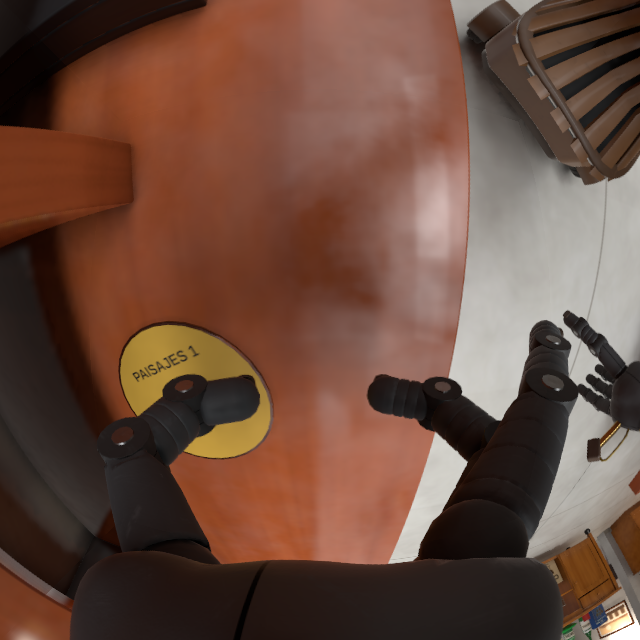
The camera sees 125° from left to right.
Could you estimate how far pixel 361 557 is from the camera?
0.286m

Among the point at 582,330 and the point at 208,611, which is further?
the point at 582,330

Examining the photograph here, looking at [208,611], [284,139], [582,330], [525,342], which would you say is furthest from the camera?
[525,342]

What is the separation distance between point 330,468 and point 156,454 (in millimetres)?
160

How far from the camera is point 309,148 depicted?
0.415ft

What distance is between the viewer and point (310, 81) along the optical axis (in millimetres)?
112

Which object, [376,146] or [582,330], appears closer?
[376,146]

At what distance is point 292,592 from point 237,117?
0.168m

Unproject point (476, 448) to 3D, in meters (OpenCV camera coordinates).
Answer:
(0.050, 0.041, 0.079)

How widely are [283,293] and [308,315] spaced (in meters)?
0.018

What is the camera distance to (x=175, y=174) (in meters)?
0.130

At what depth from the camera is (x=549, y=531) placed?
4.318 feet

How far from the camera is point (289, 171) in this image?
13.1 centimetres

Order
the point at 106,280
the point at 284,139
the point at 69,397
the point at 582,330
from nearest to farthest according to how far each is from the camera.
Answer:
the point at 284,139 → the point at 106,280 → the point at 69,397 → the point at 582,330

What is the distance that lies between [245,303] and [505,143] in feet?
2.301

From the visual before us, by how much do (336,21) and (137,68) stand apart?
0.377ft

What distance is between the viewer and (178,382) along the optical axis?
0.357 ft

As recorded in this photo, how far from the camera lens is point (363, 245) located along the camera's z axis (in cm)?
14.5

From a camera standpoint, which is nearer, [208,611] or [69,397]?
[208,611]

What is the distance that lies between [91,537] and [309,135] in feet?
2.334

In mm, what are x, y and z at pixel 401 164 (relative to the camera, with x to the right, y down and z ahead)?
(41, -77, 128)

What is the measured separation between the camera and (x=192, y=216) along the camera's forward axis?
5.47 inches

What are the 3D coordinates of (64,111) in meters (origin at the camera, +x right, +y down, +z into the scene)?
(-0.170, -0.139, 0.105)
